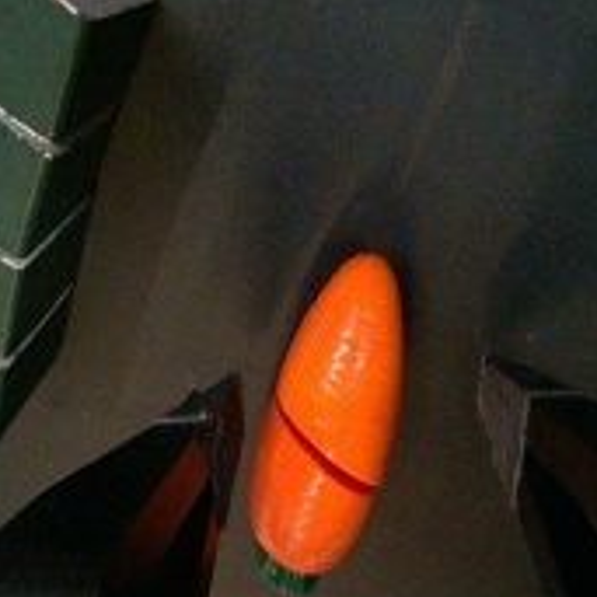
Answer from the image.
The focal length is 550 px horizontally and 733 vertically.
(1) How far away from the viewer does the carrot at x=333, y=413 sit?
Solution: Maybe 12.8 cm.
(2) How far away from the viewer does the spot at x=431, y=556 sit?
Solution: Maybe 16.8 cm.
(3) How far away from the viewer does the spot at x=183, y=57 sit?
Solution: Maybe 13.2 cm.
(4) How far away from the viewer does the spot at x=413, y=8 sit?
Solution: Maybe 12.1 cm.
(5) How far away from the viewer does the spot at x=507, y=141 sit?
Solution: Maybe 12.6 cm.
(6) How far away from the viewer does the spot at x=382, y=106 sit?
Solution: Maybe 12.8 cm.
